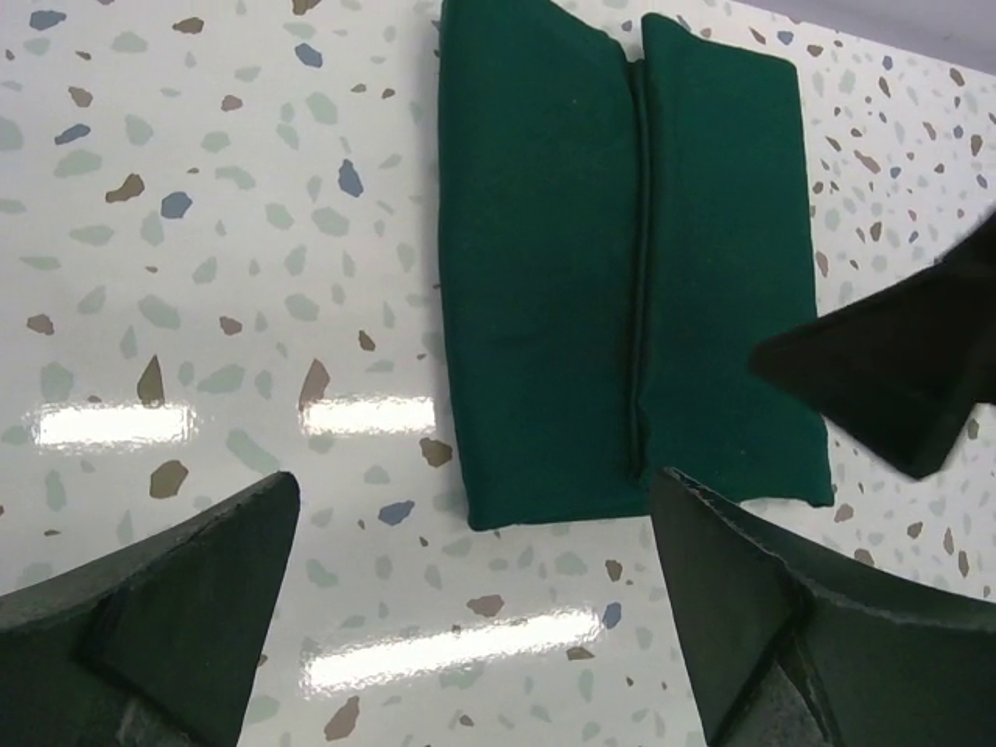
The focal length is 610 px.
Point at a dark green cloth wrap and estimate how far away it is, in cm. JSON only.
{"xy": [579, 358], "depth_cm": 34.2}
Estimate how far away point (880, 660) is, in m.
0.060
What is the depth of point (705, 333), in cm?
36.7
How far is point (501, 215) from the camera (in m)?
0.334
